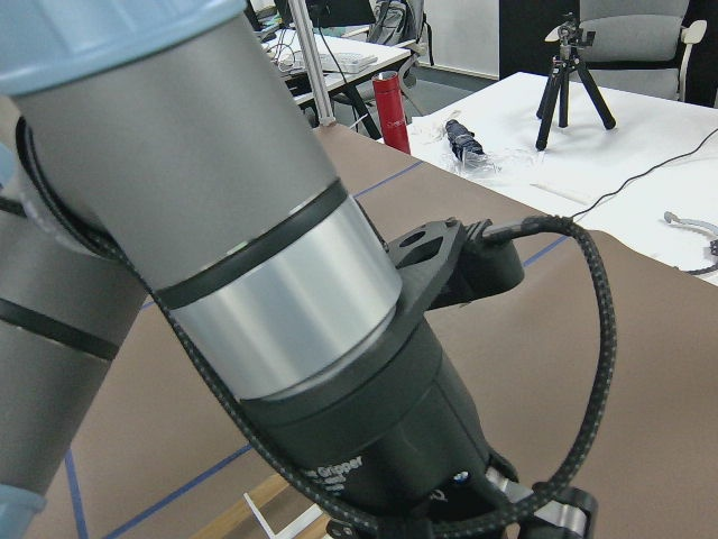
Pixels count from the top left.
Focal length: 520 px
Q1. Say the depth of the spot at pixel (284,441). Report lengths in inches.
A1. 6.9

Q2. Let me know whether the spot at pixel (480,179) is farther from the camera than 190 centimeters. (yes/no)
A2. no

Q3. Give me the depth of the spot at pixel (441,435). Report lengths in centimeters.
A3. 18.0

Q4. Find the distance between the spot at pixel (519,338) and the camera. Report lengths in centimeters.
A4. 68.2

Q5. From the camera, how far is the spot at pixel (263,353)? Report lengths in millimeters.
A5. 164

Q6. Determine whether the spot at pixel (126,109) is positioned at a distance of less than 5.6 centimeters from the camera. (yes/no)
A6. no

